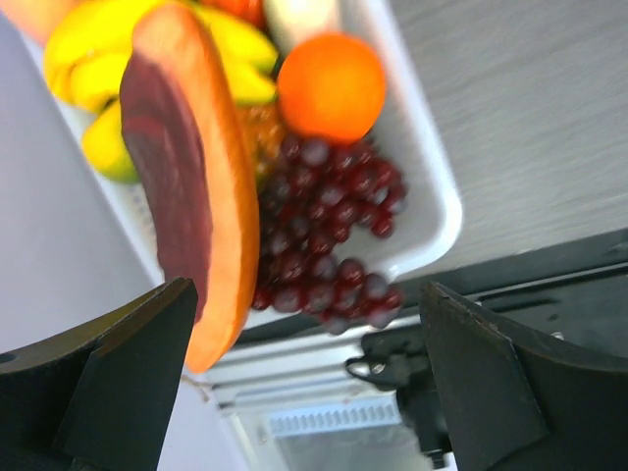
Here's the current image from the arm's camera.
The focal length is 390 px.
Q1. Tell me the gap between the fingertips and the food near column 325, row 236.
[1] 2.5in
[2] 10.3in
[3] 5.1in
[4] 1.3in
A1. [3] 5.1in

